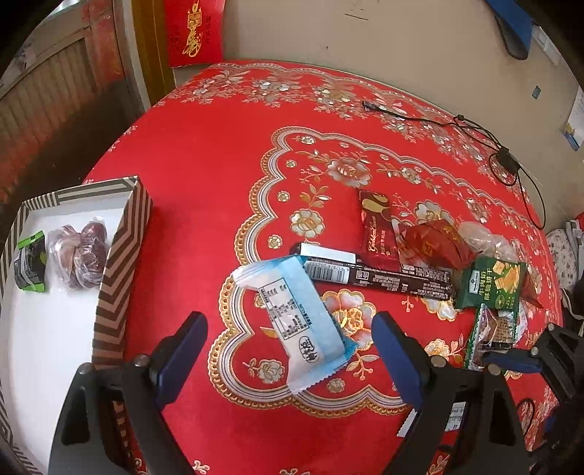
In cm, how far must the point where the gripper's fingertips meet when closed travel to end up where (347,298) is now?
4.8

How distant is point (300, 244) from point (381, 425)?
0.15 metres

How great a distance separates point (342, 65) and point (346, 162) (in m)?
0.39

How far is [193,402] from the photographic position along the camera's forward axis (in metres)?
0.11

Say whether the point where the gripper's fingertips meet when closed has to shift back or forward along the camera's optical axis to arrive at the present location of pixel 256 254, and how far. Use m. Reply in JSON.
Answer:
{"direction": "forward", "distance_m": 0.031}

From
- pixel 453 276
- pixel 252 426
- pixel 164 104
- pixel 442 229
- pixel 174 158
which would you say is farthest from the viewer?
pixel 164 104

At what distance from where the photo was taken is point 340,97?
0.30m

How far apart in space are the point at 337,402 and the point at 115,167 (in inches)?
12.42

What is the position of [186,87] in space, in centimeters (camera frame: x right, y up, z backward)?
(-18.3, 29.3, -29.0)

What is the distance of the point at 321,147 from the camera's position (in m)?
0.23

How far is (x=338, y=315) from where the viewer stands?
147 mm

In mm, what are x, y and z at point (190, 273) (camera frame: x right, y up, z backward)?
(-70, -16, -149)

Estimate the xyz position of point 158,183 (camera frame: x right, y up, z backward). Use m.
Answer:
(-0.125, 0.065, -0.183)

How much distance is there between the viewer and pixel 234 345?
0.431 feet

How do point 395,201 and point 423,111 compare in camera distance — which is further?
point 423,111

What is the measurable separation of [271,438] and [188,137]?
0.29 metres

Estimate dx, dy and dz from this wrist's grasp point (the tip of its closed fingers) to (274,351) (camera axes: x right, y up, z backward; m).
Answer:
(-0.009, -0.029, -0.002)

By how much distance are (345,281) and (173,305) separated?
4.77 inches

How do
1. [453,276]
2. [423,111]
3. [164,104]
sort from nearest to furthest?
[453,276] < [164,104] < [423,111]

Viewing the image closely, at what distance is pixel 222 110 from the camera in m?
0.25

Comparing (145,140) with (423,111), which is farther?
(423,111)

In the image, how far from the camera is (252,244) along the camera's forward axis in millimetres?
164

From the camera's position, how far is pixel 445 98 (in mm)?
366

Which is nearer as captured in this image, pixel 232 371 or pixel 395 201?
pixel 232 371

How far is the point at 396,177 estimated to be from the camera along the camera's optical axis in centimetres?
22.0

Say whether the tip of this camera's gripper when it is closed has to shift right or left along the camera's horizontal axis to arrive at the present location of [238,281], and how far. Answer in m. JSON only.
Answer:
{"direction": "left", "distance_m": 0.031}

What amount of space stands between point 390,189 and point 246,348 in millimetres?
199
